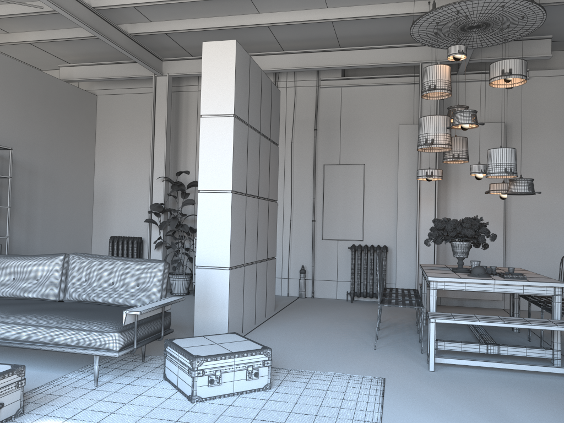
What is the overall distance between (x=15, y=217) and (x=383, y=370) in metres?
6.28

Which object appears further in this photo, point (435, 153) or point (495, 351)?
point (435, 153)

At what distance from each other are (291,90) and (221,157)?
13.2ft

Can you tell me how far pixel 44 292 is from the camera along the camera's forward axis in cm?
452

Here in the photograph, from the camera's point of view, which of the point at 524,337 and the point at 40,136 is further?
the point at 40,136

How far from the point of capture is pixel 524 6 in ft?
17.1

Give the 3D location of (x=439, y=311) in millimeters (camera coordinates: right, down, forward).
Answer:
(2413, 1534, 7496)

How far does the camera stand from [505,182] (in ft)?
26.1

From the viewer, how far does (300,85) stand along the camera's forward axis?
8.80 metres

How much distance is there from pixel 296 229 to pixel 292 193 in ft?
2.15

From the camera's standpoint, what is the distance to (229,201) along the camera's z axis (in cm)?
521

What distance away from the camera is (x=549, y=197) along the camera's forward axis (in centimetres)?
779

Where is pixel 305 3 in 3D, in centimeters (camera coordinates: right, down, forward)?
(32, -287, 674)

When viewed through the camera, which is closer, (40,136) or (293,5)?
(293,5)

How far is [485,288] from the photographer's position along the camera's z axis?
472 cm

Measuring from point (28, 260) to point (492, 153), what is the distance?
4.74 meters

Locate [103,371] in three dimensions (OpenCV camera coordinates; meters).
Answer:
(-1.49, 1.34, 4.08)

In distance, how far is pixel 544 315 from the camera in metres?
7.34

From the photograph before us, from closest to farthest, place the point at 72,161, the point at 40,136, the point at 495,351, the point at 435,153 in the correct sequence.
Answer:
the point at 495,351, the point at 435,153, the point at 40,136, the point at 72,161

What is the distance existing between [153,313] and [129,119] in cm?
637

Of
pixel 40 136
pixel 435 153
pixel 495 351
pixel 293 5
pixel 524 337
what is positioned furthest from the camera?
pixel 40 136

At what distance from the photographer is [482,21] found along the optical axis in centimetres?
562

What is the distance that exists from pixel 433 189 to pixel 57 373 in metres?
5.79
